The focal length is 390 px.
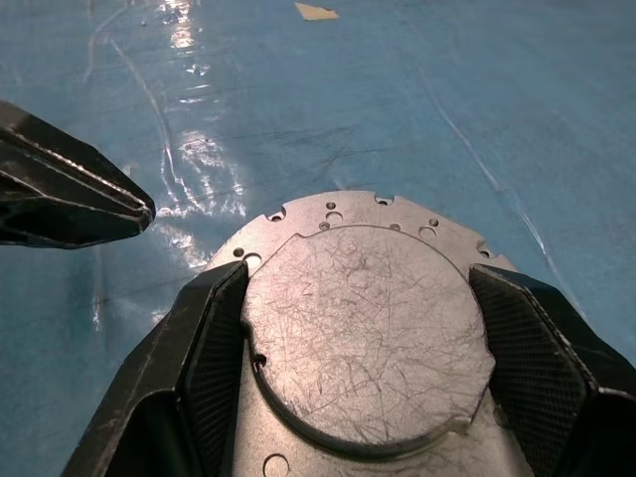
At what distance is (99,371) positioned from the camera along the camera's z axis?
12.1 centimetres

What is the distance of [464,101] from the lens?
0.674 feet

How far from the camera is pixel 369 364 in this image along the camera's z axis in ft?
0.271

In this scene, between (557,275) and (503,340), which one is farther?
(557,275)

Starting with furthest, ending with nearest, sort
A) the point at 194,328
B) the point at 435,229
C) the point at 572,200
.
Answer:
1. the point at 572,200
2. the point at 435,229
3. the point at 194,328

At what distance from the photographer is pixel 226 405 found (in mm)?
78

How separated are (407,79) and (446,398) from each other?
0.607 feet

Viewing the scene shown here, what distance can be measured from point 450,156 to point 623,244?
7.7cm

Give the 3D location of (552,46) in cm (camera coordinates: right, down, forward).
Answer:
(14.9, -12.1, 24.1)

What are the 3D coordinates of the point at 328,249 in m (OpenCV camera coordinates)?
(0.004, 0.002, 0.102)

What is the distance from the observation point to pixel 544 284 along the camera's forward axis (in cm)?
8.1

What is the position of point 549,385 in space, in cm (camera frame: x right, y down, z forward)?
(4.1, 2.5, 6.7)

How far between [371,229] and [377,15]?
0.711 feet

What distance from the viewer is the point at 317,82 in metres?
0.213

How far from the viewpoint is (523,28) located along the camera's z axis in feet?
0.832

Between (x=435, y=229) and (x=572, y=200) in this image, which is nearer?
(x=435, y=229)

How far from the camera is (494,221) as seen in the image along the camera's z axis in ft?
0.523

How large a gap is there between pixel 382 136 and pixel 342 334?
0.126m

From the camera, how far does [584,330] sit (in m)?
0.069

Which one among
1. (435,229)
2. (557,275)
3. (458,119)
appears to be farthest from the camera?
(458,119)

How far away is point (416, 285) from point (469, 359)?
20 mm

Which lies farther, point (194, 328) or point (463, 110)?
point (463, 110)

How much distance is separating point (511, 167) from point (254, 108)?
12.7 cm
